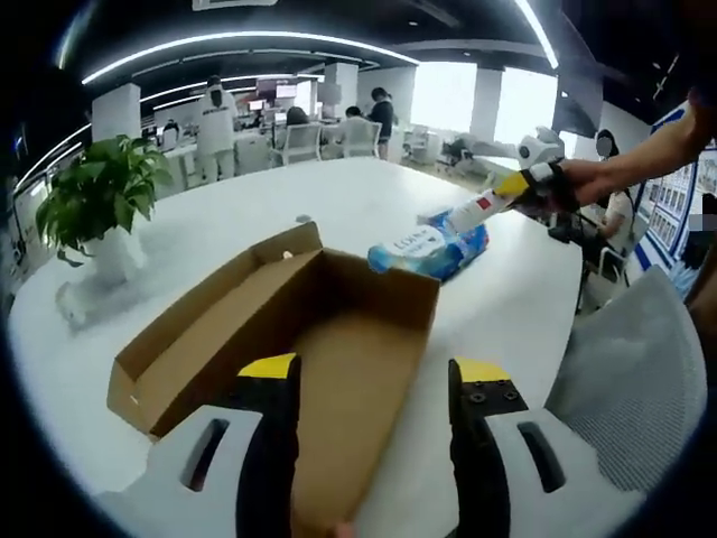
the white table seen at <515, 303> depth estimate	14 inches
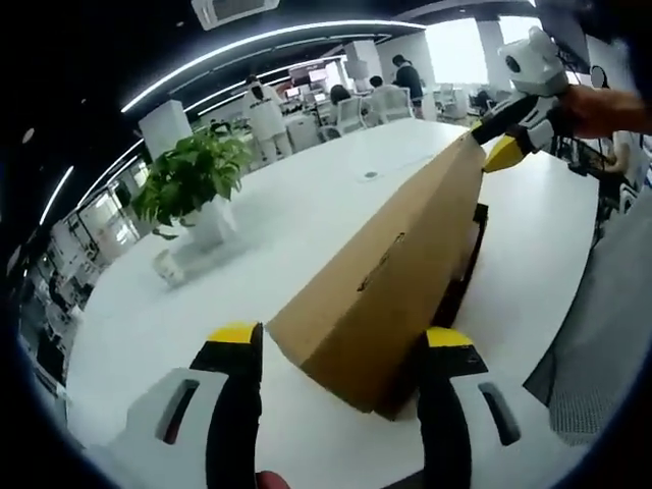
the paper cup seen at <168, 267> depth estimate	16 inches
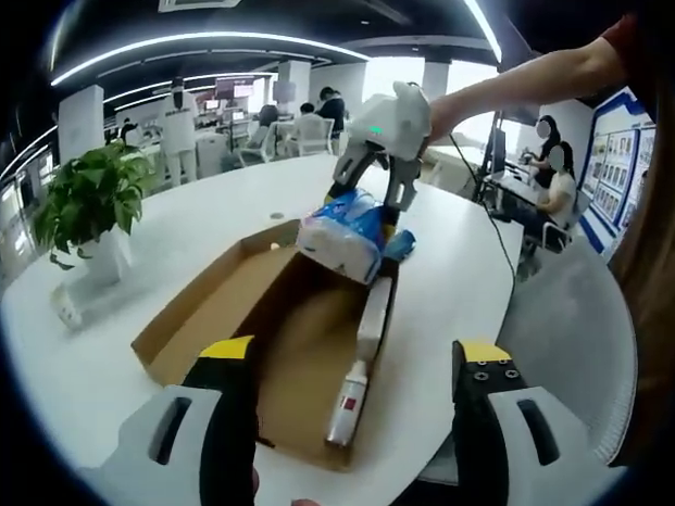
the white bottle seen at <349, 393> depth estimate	9 inches
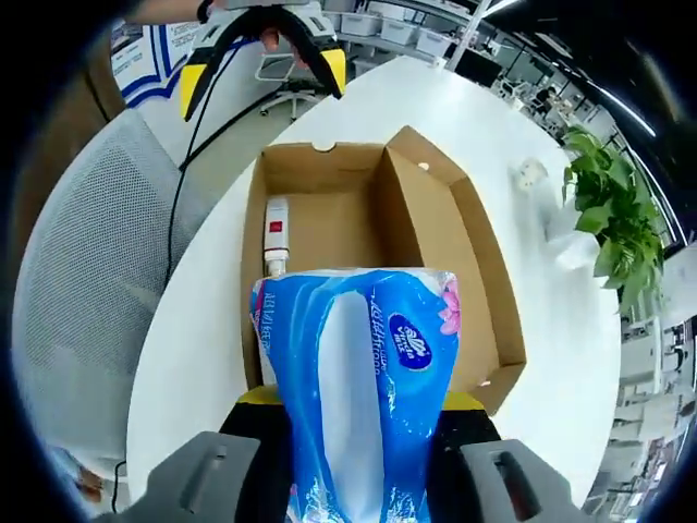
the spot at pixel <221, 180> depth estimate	46 inches
